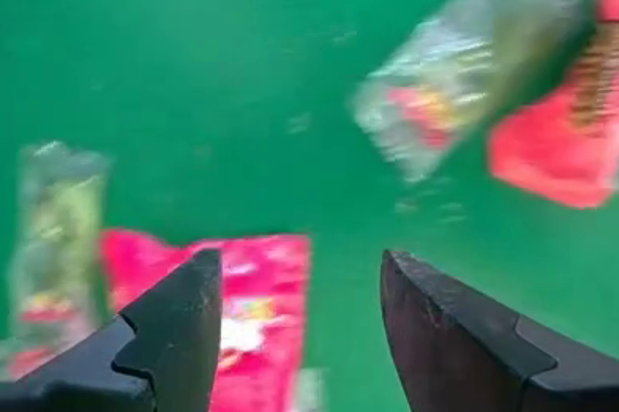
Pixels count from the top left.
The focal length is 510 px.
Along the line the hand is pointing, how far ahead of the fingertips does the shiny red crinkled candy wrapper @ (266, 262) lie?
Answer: Approx. 7.1 centimetres.
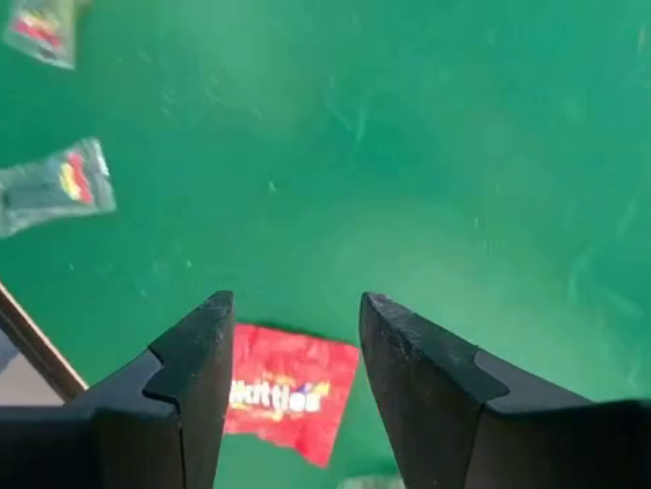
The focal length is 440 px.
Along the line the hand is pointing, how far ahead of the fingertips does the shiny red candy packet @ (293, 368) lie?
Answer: Approx. 10.9 centimetres.
